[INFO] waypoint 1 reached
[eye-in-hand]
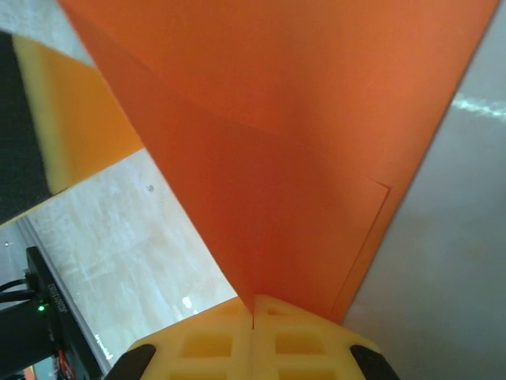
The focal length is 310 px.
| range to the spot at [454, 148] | 0.059 meters |
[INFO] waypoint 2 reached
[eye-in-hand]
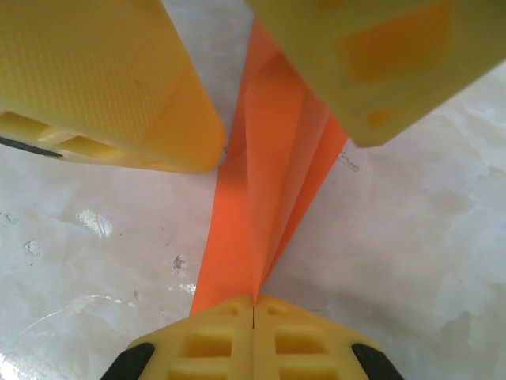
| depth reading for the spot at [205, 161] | 0.069 meters |
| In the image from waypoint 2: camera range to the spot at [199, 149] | 0.067 meters |
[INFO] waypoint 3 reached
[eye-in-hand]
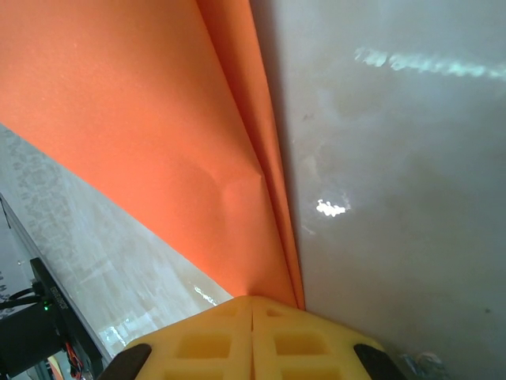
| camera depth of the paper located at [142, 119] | 0.085 meters |
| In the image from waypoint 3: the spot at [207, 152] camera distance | 0.078 meters |
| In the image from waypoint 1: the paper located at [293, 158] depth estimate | 0.080 meters |
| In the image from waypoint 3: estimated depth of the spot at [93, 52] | 0.083 meters |
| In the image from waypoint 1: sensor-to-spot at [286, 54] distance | 0.073 meters |
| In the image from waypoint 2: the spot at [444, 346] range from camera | 0.105 meters |
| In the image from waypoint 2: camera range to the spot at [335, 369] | 0.057 meters |
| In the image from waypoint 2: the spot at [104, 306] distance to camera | 0.106 meters |
